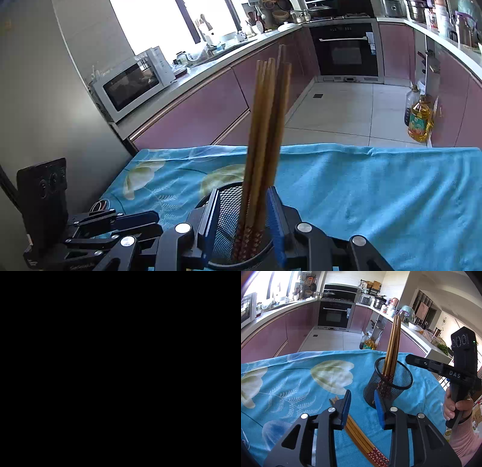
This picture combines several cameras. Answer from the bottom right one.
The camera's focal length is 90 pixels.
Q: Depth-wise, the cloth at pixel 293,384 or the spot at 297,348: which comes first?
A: The cloth at pixel 293,384.
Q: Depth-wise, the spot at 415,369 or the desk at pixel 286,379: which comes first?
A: The desk at pixel 286,379.
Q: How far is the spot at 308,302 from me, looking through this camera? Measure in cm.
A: 108.2 cm.
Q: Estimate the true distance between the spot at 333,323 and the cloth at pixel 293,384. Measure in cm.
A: 225.8 cm.
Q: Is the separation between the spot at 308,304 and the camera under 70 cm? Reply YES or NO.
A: NO.
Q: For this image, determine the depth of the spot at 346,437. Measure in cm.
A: 14.5 cm.
